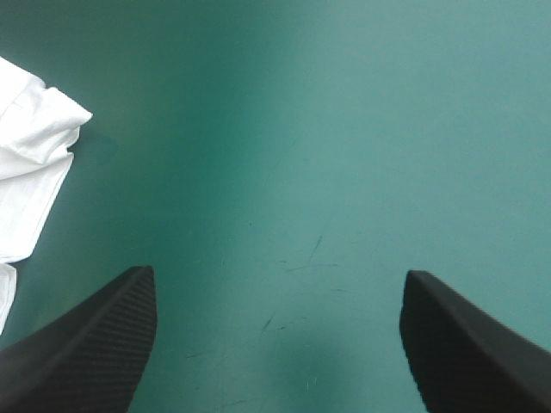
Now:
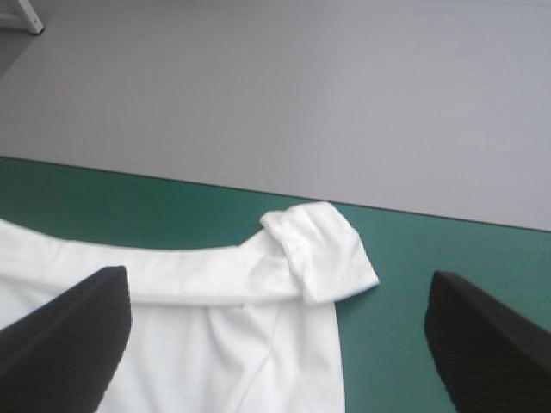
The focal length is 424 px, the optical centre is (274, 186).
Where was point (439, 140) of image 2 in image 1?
out of view
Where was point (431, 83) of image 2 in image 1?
out of view
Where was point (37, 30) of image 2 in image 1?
out of view
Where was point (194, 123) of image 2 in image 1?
out of view
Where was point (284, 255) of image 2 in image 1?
out of view
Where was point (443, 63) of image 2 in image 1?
out of view
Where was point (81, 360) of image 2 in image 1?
on the gripper
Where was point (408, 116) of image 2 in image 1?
out of view
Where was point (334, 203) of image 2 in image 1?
out of view
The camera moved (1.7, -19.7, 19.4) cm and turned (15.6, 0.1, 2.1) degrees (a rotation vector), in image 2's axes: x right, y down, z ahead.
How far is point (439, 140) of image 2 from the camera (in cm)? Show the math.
Match in image 1: out of view, so can't triangulate
Depth by eye ≈ 44.5 cm
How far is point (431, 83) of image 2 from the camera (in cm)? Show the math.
Match in image 1: out of view, so can't triangulate
Depth by eye ≈ 49.7 cm
